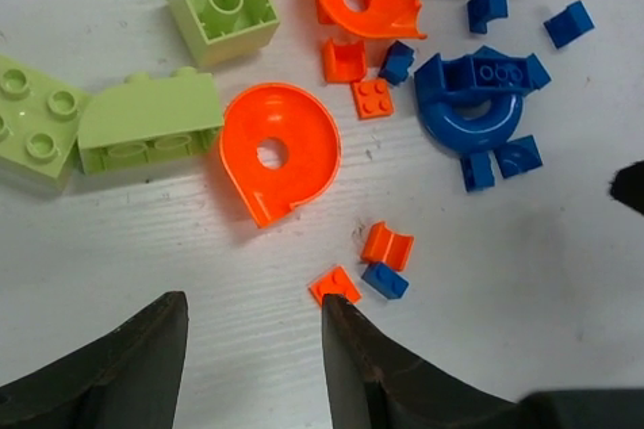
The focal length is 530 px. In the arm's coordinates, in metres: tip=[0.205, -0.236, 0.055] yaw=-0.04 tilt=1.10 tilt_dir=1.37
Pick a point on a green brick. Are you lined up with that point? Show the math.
Green brick: pixel (219, 3)
Going straight down, the gripper lands at: (226, 316)
Error right in the picture ≈ -0.007 m
Error up in the picture ≈ 0.118 m
Picture right, in the arm's axes = (cos(yaw), sin(yaw)) = (cos(-0.04), sin(-0.04)) = (0.999, -0.040)
Picture up, in the arm's axes = (-sin(yaw), cos(yaw)) = (0.040, 0.999)
Move = error right × picture right + error up × picture up = -0.007 × (0.999, -0.040) + 0.118 × (0.040, 0.999) = (-0.002, 0.118) m
Target = tip + move = (0.205, -0.236) + (-0.002, 0.118) = (0.203, -0.118) m
Length of the move = √((-0.002)² + 0.118²) = 0.118 m
Lined up (within 0.02 m)? 0.118 ≥ 0.02, so no
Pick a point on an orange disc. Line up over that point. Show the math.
Orange disc: pixel (271, 111)
Going straight down, the gripper lands at: (226, 316)
Error right in the picture ≈ 0.014 m
Error up in the picture ≈ 0.077 m
Picture right, in the arm's axes = (cos(yaw), sin(yaw)) = (cos(-0.04), sin(-0.04)) = (0.999, -0.040)
Picture up, in the arm's axes = (-sin(yaw), cos(yaw)) = (0.040, 0.999)
Move = error right × picture right + error up × picture up = 0.014 × (0.999, -0.040) + 0.077 × (0.040, 0.999) = (0.017, 0.076) m
Target = tip + move = (0.205, -0.236) + (0.017, 0.076) = (0.222, -0.160) m
Length of the move = √(0.017² + 0.076²) = 0.078 m
Lined up before moving (within 0.02 m)? 0.078 ≥ 0.02, so no
